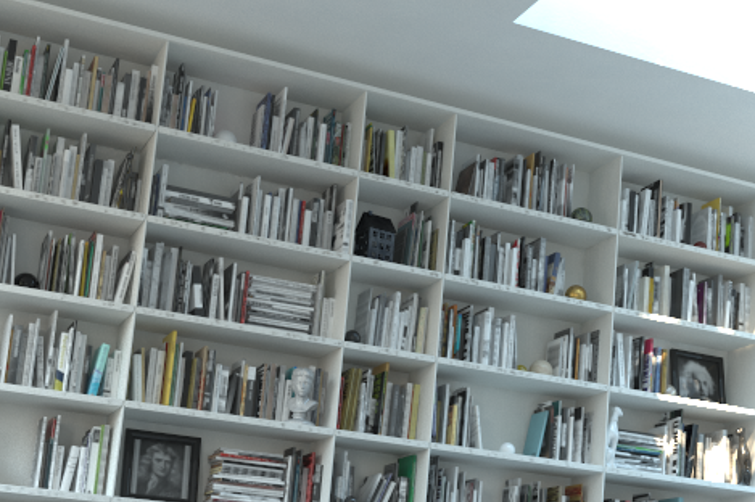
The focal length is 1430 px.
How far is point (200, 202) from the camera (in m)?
5.852
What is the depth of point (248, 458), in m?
5.803
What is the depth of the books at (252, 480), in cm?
579.4
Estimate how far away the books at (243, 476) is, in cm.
580.2
